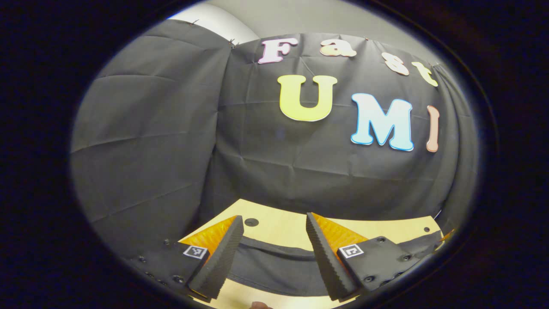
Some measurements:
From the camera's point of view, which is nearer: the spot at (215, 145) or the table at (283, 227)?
The table at (283, 227)

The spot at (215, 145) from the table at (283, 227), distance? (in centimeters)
91.8 centimetres

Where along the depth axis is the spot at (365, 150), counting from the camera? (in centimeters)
64.1 centimetres

